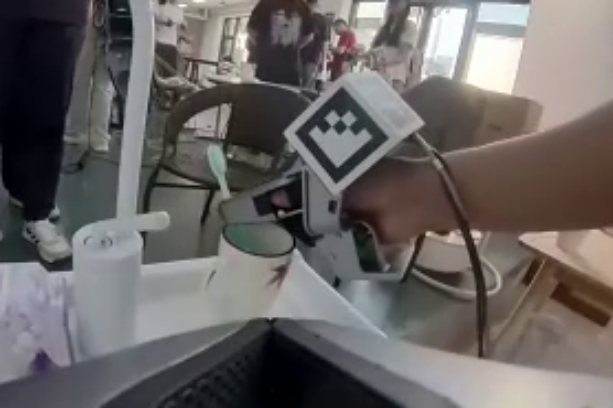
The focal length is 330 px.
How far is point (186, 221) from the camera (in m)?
1.509
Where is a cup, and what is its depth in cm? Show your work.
Position in the image: (259, 252)
Edges: (217, 263), (280, 282)
Apparent size = √((280 − 217)² + (282 − 263)²) = 66 px
Physical size ≈ 6.5 cm
Distance from the camera = focal length × physical size ÷ apparent size = 330 × 6.5 ÷ 66 = 32.5 cm
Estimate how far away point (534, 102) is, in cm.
281.2
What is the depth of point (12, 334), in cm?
18.2
